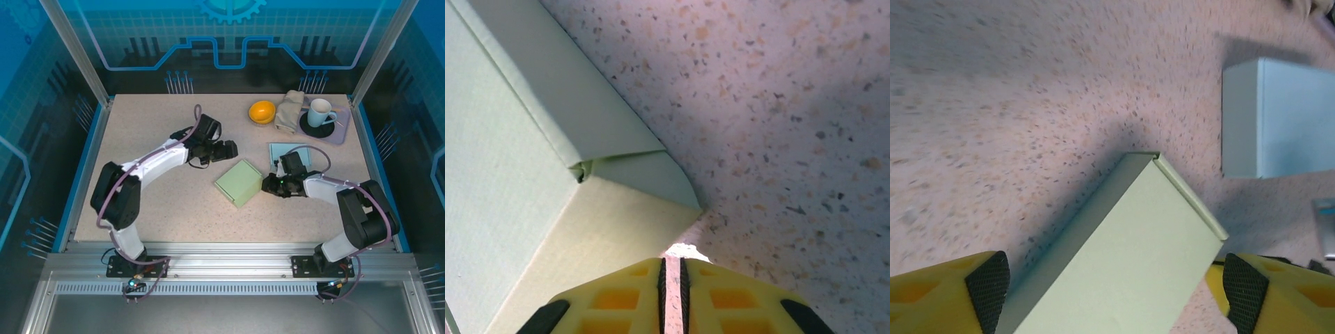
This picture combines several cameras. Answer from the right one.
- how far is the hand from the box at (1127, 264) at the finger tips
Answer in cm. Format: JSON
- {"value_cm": 9.1}
